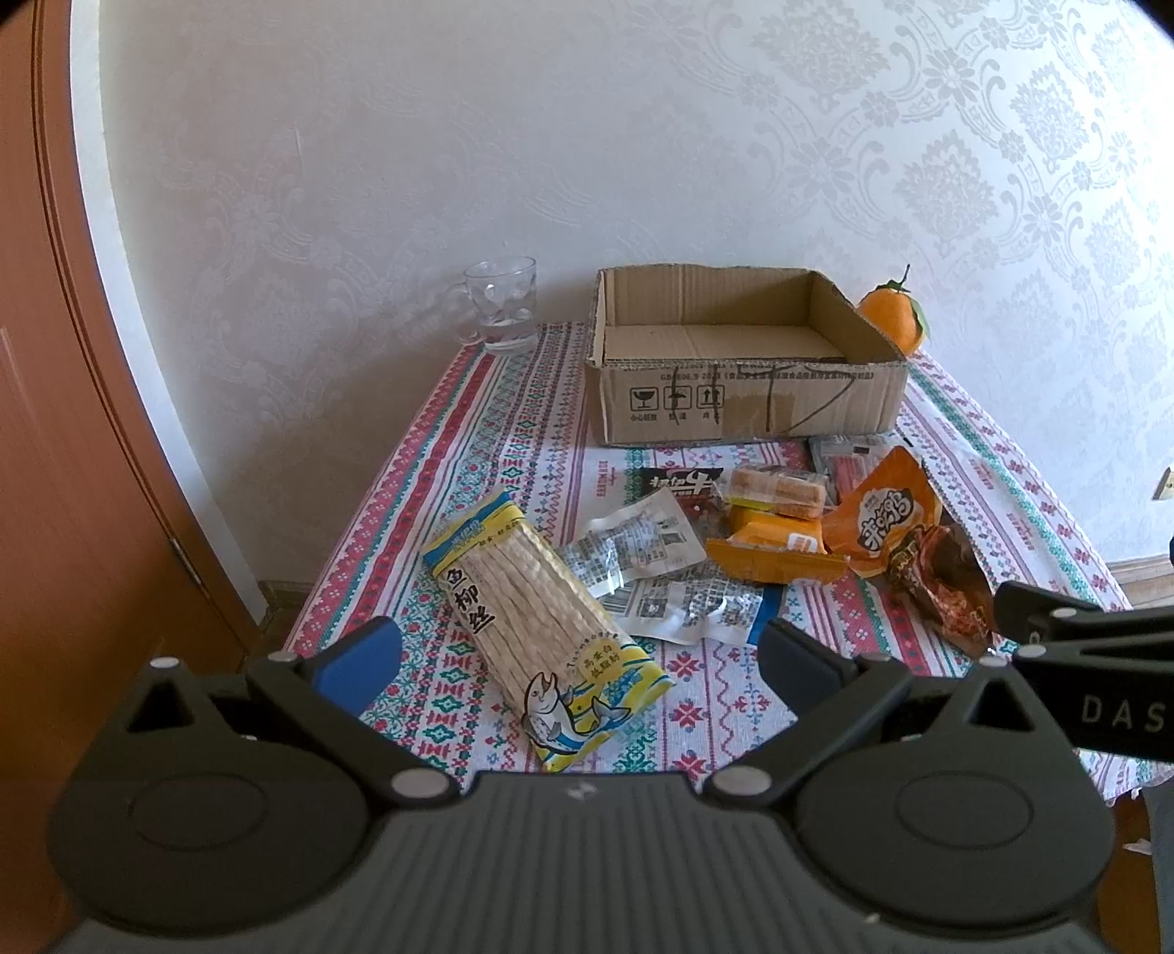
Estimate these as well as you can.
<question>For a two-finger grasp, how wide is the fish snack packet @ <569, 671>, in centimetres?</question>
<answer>~6.4 centimetres</answer>
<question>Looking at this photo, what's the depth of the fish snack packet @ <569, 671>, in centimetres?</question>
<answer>~24.4 centimetres</answer>
